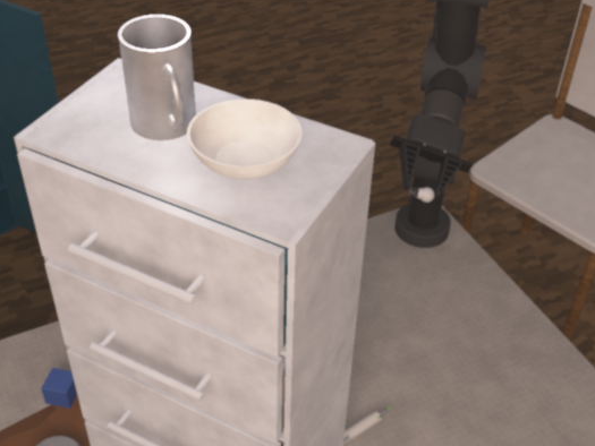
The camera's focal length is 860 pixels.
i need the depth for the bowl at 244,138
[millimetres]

927 millimetres

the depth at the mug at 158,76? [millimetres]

876 millimetres

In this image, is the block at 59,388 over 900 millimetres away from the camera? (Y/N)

Y

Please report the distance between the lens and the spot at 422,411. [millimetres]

1477 millimetres

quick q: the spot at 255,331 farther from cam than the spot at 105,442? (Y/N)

N

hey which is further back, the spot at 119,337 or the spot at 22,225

the spot at 22,225

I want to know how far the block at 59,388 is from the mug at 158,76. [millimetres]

753 millimetres

